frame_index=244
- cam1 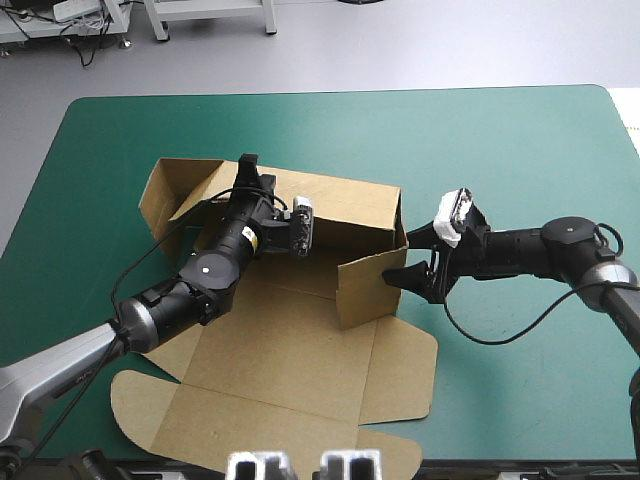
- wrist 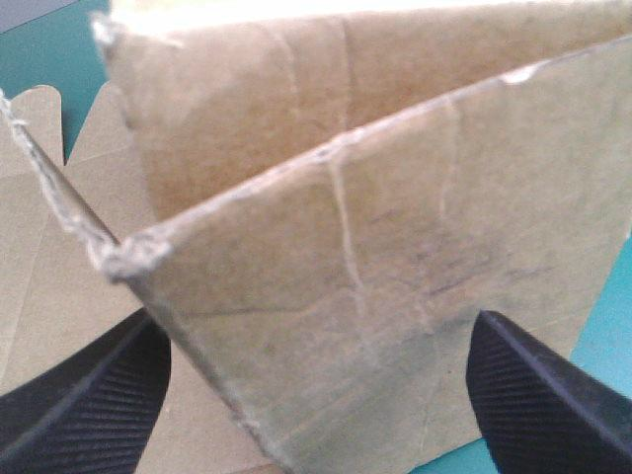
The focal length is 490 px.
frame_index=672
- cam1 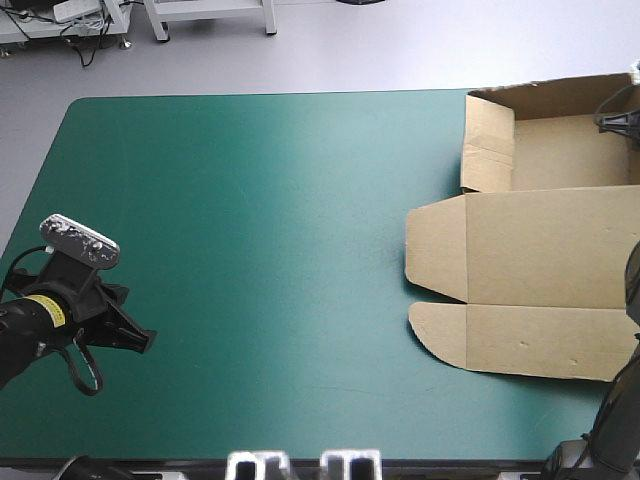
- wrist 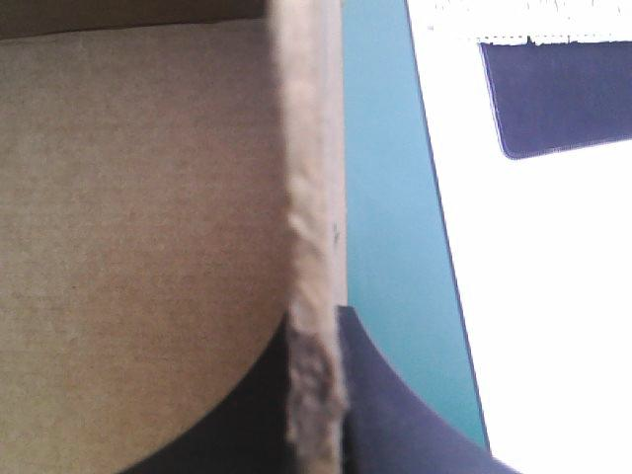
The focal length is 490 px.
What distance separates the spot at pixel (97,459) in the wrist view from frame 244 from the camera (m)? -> 0.086
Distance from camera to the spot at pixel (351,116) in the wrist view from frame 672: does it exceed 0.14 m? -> yes
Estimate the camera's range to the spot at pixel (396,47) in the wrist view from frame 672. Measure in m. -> 0.267
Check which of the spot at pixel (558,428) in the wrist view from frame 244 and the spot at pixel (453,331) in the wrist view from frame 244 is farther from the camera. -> spot at pixel (453,331) in the wrist view from frame 244
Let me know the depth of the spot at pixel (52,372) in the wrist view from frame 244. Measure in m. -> 0.086
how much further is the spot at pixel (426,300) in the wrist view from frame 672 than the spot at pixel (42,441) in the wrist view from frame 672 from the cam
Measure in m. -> 0.090
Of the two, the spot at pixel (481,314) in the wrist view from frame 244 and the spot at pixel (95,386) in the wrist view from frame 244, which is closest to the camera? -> spot at pixel (95,386) in the wrist view from frame 244
